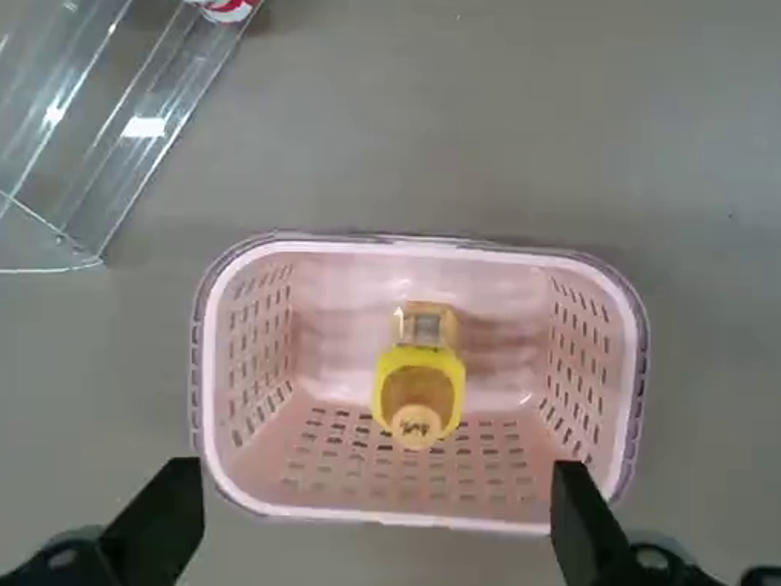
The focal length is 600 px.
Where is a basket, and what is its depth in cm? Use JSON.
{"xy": [418, 490], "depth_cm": 44.5}
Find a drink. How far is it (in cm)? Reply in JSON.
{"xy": [418, 376], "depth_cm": 37.7}
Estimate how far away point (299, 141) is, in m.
0.541
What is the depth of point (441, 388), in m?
0.374
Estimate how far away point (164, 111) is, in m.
0.536
